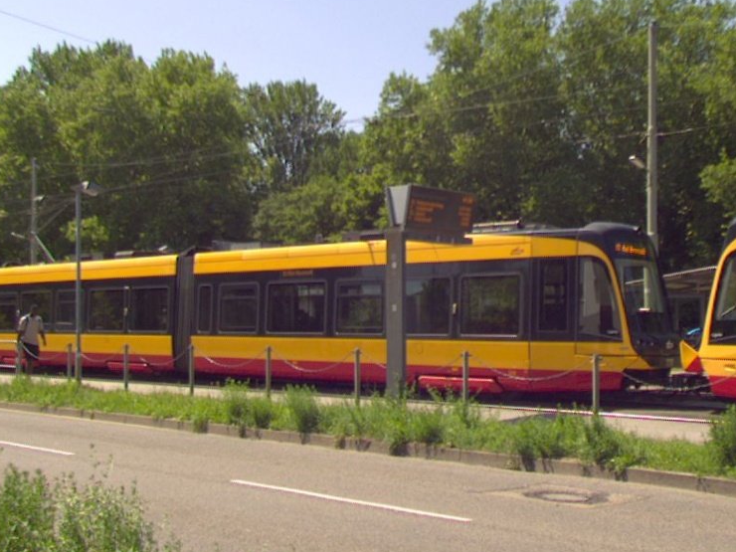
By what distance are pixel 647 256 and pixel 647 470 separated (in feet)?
32.5

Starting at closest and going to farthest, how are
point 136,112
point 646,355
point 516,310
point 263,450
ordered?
point 263,450 → point 646,355 → point 516,310 → point 136,112

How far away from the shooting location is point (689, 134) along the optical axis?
198ft

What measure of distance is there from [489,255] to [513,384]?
254 centimetres

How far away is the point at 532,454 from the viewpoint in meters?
11.3

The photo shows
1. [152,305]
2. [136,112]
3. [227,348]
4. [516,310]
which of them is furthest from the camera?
[136,112]

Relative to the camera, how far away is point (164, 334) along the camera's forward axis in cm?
2675

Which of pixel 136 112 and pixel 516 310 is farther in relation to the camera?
pixel 136 112

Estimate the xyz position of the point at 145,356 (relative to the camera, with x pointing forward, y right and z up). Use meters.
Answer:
(27.08, -6.06, -2.14)

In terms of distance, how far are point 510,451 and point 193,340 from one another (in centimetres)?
1548

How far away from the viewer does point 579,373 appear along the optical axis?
723 inches

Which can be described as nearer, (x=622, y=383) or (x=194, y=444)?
(x=194, y=444)

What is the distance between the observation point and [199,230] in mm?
77160

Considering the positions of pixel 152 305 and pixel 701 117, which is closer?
pixel 152 305

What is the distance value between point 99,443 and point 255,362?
1028cm

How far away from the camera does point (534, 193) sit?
59.9m

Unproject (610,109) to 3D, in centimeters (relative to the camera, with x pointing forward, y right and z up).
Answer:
(6087, 1480, 986)

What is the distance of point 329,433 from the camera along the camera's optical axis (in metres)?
13.6

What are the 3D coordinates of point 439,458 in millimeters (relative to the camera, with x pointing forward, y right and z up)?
(12165, 870, -2181)

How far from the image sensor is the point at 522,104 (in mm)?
62169

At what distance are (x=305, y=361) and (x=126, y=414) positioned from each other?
22.0 feet

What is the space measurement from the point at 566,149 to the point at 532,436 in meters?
53.3

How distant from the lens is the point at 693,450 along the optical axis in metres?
10.6
